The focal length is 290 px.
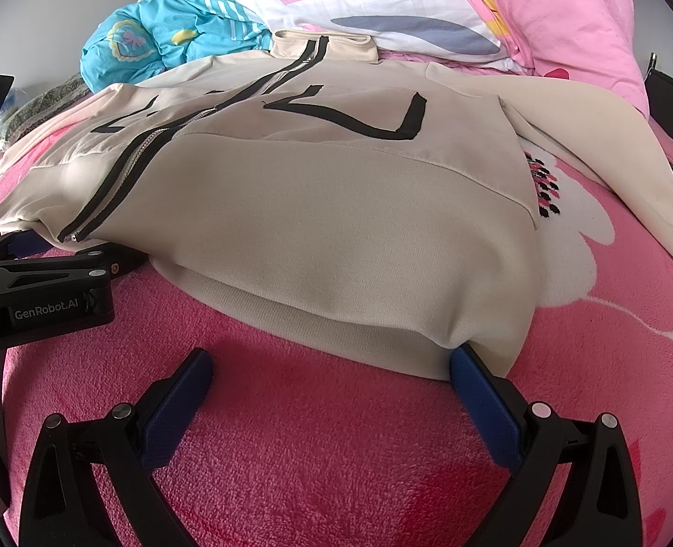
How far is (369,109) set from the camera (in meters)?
0.20

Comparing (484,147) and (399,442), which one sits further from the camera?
(484,147)

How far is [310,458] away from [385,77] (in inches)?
15.29

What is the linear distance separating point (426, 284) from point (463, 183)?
2.37 inches

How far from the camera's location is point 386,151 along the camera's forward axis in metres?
0.13

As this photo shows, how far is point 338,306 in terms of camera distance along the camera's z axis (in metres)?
0.10

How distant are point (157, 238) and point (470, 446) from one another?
0.481 ft

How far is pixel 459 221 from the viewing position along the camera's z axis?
0.11 m

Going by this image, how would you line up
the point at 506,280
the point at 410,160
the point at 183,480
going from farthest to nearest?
the point at 410,160
the point at 506,280
the point at 183,480

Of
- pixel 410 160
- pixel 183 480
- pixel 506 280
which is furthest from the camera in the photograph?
pixel 410 160

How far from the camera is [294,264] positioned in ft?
0.33

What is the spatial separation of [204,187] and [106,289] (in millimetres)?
64

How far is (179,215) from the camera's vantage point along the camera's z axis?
0.359ft

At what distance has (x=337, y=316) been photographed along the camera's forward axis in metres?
0.10

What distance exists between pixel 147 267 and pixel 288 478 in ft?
0.38

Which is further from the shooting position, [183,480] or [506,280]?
[506,280]

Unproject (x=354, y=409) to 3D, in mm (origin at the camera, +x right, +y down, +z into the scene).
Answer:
(6, 47, 90)

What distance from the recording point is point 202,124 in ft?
0.49

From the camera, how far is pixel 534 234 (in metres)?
0.11

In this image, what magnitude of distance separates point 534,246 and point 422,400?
0.08 metres

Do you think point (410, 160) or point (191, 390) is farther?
point (410, 160)

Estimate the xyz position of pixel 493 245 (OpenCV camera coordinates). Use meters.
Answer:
(0.064, -0.011, 0.105)

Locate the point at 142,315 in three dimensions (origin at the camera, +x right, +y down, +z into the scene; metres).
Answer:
(-0.087, 0.019, 0.106)
